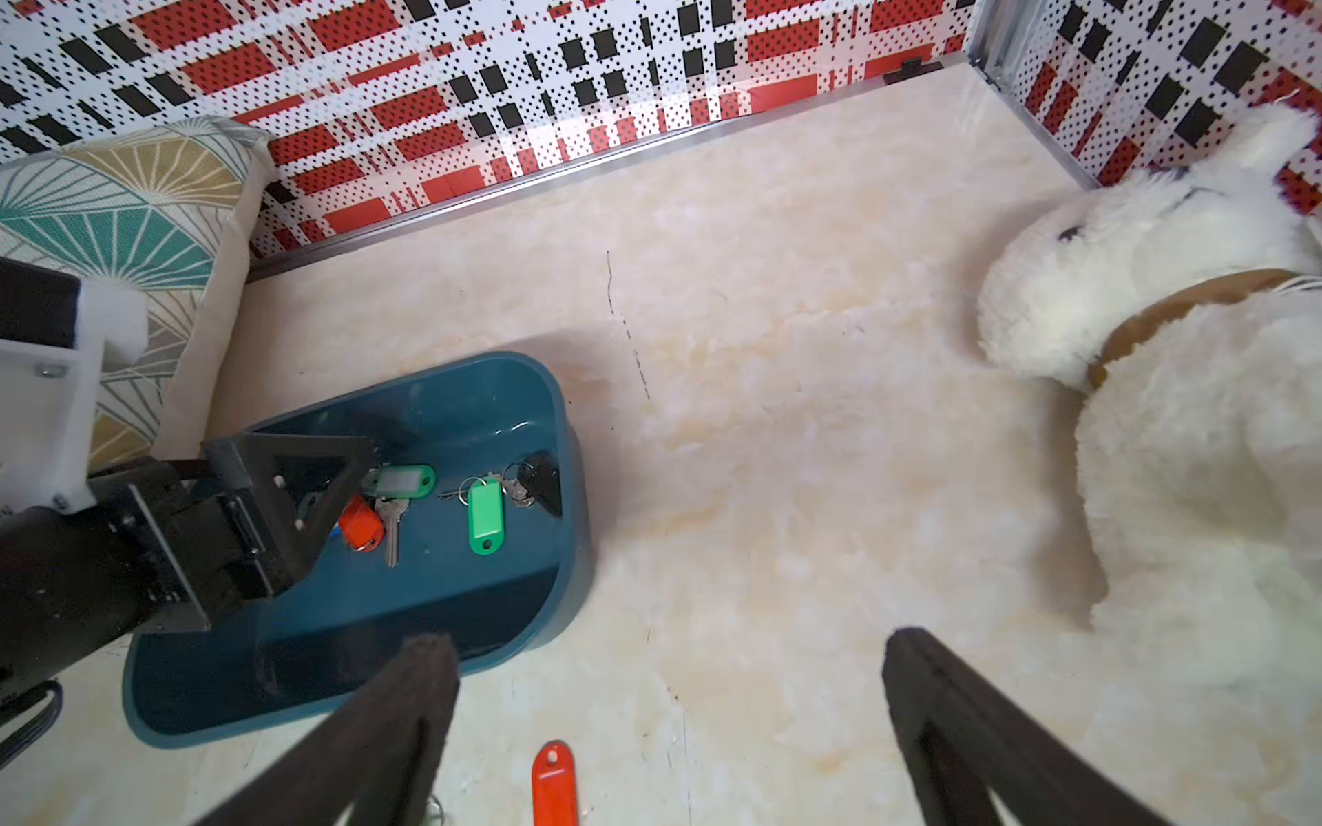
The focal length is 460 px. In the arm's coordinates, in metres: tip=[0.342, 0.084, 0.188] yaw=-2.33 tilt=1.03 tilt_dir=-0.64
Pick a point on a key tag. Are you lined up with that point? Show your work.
Key tag: pixel (484, 494)
Going straight down, the gripper lands at: (731, 695)
Error right in the image ~ -0.157 m
Error up in the image ~ 0.109 m
Image right, in the arm's axes = (cos(yaw), sin(yaw)) = (cos(-2.33), sin(-2.33)) = (-0.688, -0.725)
Image up, in the arm's axes = (-sin(yaw), cos(yaw)) = (0.725, -0.688)
Move = error right * image right + error up * image up = -0.157 * (-0.688, -0.725) + 0.109 * (0.725, -0.688) = (0.187, 0.039) m
Goal = tip + move = (0.342, 0.084) + (0.187, 0.039) = (0.529, 0.123) m
Distance to move = sqrt(0.187**2 + 0.039**2) = 0.191 m
Lined up (within 0.02 m)? 0.191 >= 0.02, so no
